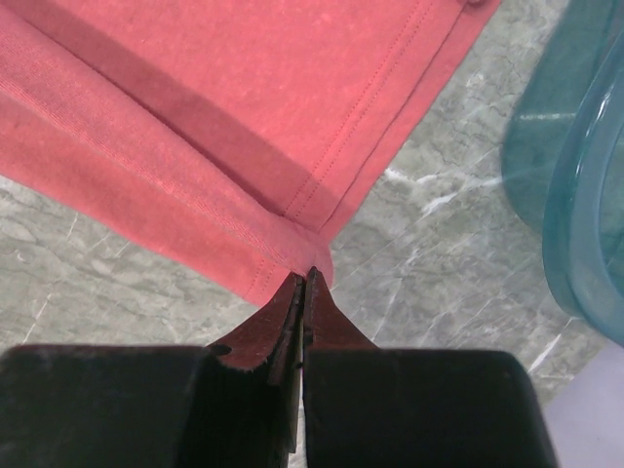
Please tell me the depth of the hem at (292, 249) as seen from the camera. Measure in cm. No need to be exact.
17 centimetres

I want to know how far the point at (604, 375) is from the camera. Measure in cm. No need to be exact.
28 centimetres

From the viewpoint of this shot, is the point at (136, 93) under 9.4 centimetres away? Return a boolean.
False

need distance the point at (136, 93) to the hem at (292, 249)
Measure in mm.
98 millimetres

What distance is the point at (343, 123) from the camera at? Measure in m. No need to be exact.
0.19 metres

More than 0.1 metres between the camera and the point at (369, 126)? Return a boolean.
True

